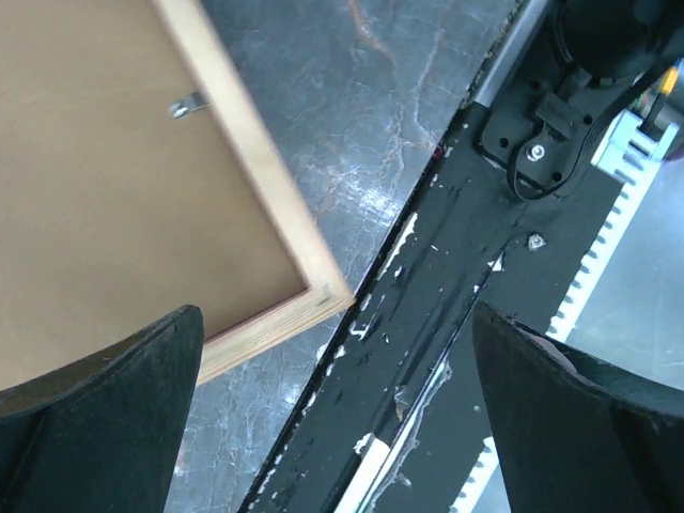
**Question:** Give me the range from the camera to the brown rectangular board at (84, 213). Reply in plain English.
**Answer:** That's 254 millimetres.

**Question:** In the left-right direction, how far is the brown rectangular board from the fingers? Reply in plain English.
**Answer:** Just about 140 millimetres left.

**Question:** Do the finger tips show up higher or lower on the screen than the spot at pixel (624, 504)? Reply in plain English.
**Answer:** In the 2D image, the finger tips appear higher than the spot at pixel (624, 504).

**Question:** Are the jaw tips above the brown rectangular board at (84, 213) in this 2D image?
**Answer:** No.

